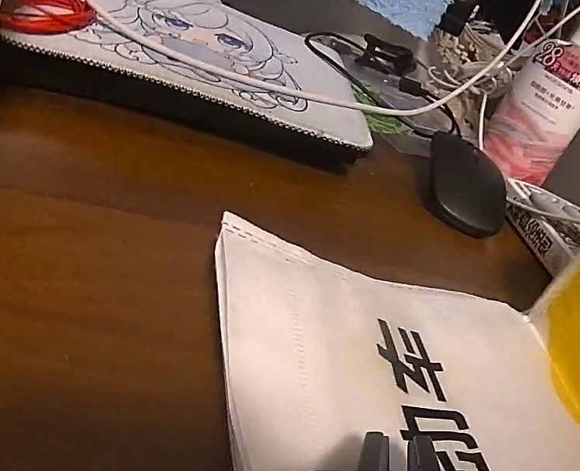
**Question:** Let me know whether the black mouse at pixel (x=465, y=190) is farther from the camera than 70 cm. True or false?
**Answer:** False

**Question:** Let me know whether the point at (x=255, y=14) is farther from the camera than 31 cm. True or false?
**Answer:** True

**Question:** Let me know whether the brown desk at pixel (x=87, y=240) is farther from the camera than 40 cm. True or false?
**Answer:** False

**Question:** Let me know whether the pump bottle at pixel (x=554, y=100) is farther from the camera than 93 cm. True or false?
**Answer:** False

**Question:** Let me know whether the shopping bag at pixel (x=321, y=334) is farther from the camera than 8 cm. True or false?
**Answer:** True

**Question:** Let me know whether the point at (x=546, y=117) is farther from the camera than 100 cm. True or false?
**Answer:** False

